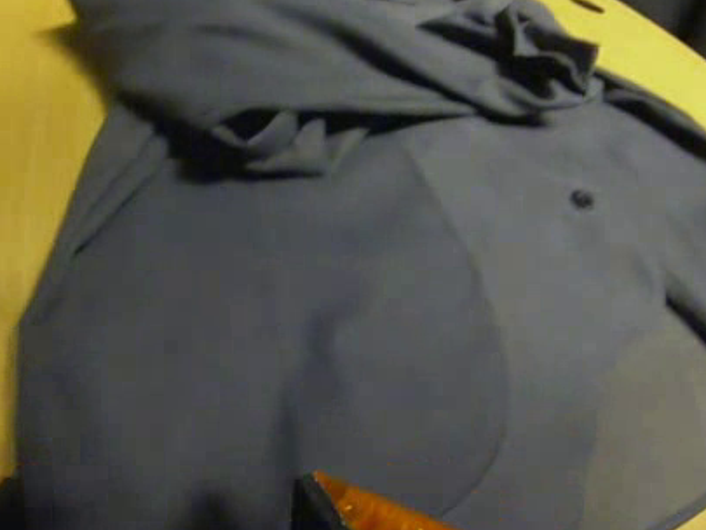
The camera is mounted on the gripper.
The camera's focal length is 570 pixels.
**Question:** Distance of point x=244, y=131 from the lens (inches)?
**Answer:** Close to 11.5 inches.

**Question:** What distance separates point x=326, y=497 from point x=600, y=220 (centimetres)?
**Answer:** roughly 26.6 centimetres

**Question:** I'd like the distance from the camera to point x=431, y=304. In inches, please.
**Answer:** Somewhere near 10.0 inches.

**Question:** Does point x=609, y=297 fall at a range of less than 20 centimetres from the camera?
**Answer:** no

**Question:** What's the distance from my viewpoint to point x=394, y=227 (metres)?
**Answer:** The camera is 0.281 metres from point x=394, y=227.

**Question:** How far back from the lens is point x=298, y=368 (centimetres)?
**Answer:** Around 21.7 centimetres.

